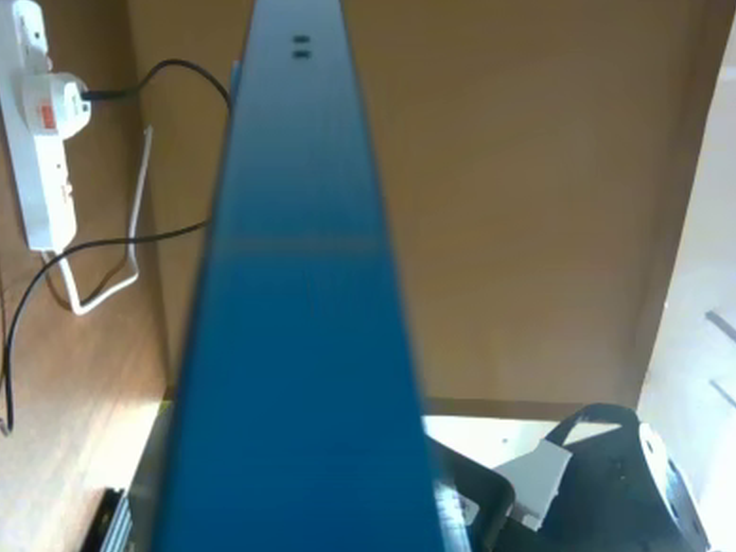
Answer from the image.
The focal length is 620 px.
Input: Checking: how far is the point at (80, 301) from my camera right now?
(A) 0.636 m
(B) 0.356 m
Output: (A)
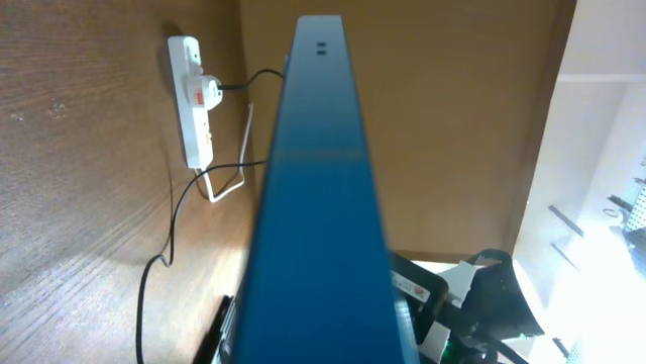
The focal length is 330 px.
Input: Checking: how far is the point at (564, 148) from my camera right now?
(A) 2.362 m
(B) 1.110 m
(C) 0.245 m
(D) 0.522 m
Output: (A)
